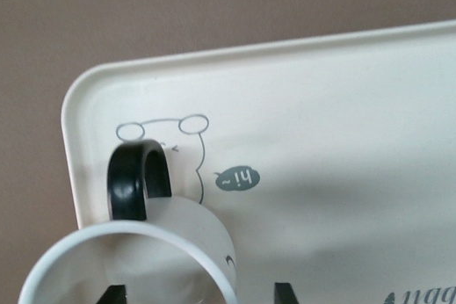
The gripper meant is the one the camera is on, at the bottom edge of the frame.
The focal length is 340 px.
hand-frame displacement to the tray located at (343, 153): right 8.8cm / up 6.8cm / forward 6.0cm
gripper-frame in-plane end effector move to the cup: left 1.4cm / down 2.5cm
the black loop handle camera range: 15.1cm
